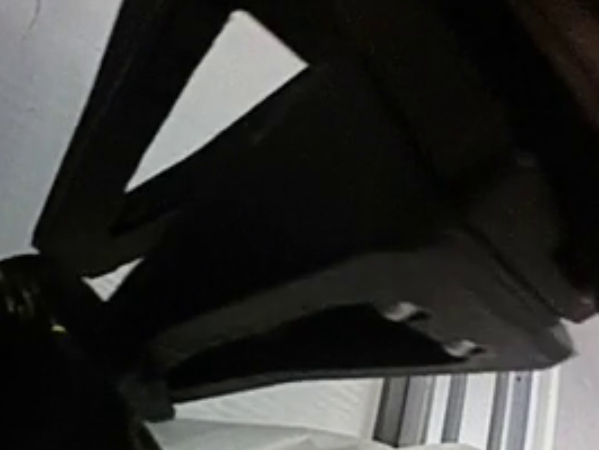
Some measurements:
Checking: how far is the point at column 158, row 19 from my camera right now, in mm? roughly 111 millimeters
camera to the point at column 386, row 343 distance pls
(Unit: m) roughly 0.110 meters
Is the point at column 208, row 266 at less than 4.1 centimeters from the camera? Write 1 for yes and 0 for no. 0
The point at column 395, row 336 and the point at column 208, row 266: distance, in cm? roughly 3.4 centimeters
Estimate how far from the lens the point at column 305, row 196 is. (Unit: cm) roughly 7.9 centimeters
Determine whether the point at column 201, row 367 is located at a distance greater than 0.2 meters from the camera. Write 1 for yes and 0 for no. 0
